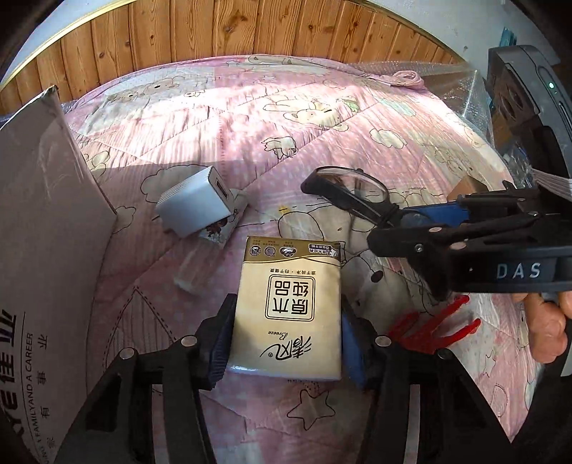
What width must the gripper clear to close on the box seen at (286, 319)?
4.9 centimeters.

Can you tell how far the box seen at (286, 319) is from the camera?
9.7 centimeters.

